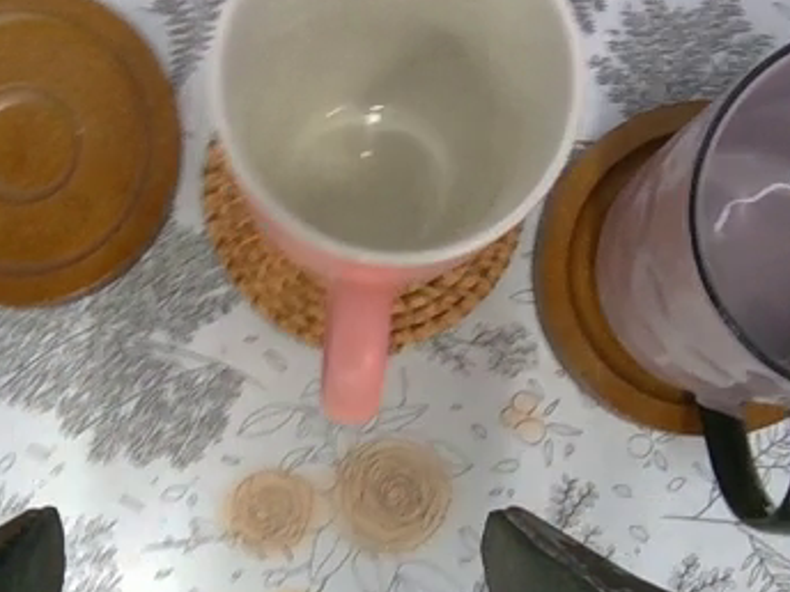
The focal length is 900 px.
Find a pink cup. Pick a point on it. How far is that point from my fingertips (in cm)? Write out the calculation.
Where the fingertips would meet: at (272, 528), depth ~ 14.9 cm
Pink cup: at (393, 74), depth ~ 27.5 cm
Ahead = object depth - fingertip depth = 27.5 - 14.9 = 12.6 cm
Right of the fingertips ~ 3.7 cm
Down from the fingertips ~ -12.4 cm
Straight-line distance = sqrt(ahead**2 + right**2 + down**2) = sqrt(12.6**2 + 3.7**2 + (-12.4)**2) = 18.1 cm
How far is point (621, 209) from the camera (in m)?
0.270
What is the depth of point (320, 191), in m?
0.299
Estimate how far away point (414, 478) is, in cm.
30.4
